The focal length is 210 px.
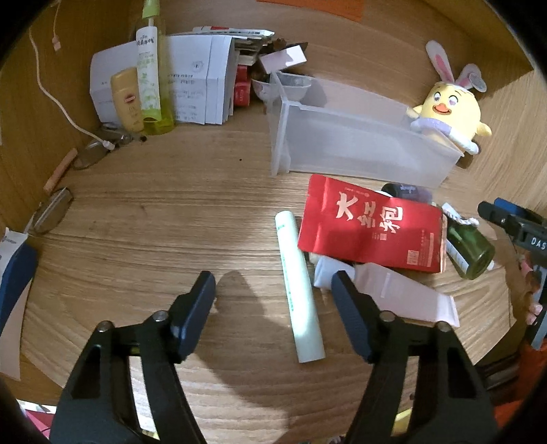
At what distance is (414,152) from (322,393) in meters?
0.25

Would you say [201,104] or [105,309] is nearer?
[105,309]

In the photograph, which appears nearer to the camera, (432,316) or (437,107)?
(432,316)

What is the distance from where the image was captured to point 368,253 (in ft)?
0.44

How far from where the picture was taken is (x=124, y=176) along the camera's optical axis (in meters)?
0.19

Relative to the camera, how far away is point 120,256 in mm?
131

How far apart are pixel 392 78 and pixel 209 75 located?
15.60 inches

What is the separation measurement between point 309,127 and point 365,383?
20.3cm

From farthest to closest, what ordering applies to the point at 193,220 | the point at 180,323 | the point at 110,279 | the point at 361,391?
the point at 193,220 → the point at 110,279 → the point at 361,391 → the point at 180,323

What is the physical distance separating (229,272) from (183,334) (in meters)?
0.07

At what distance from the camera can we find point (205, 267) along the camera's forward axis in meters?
0.14

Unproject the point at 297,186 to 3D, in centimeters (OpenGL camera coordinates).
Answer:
(2.4, 3.4, -20.3)

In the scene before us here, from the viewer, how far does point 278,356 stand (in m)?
0.10

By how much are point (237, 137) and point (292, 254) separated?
0.19 m

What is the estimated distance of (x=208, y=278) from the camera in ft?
0.33

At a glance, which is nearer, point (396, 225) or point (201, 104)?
point (396, 225)

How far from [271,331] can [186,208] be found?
121mm

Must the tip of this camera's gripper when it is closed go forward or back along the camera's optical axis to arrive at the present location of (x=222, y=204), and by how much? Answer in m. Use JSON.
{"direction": "forward", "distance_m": 0.047}

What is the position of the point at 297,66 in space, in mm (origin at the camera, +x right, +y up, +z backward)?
(49, 309, -336)

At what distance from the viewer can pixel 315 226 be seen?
0.13 metres

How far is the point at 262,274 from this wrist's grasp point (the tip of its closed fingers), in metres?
0.01

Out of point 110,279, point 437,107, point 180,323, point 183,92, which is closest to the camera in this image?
point 180,323

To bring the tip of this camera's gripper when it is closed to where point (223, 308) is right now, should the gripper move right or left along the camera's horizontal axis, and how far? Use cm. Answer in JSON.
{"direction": "left", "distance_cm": 3.1}

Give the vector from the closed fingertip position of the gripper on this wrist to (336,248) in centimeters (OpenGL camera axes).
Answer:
(4.1, 1.7, -0.1)

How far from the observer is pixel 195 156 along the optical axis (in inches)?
8.65

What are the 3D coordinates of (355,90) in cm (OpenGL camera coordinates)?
(13.3, 21.1, -27.3)

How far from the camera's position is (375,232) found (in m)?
0.14
